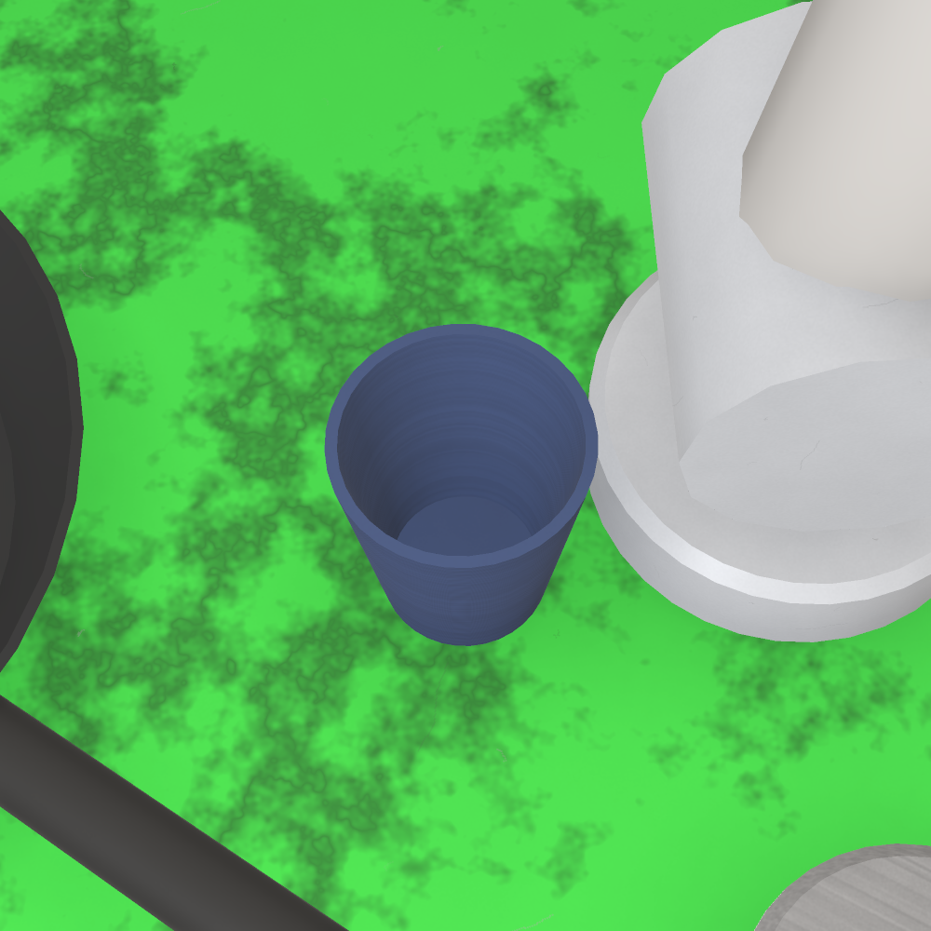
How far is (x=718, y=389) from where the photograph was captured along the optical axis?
407 millimetres

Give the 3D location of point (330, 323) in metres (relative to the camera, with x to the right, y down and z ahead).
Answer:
(-0.040, -0.042, 0.555)

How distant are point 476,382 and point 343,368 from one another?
78 mm

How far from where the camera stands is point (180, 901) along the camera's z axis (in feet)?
1.387

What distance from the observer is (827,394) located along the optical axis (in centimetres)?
39.9

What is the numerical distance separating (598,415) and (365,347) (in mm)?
83

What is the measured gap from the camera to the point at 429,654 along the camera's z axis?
0.509m

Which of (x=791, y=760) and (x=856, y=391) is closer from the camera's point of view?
(x=856, y=391)

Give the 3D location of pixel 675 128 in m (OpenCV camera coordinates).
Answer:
(0.049, -0.079, 0.441)

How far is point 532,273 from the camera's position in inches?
22.11

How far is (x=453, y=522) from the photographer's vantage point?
0.521m

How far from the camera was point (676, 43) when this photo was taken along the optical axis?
1.965 feet

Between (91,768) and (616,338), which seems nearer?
(91,768)

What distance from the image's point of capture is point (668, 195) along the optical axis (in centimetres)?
44.1

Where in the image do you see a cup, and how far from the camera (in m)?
[462,474], 0.516 m

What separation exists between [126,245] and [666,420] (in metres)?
0.178

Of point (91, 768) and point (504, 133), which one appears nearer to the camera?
point (91, 768)

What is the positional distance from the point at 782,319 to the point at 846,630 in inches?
5.13
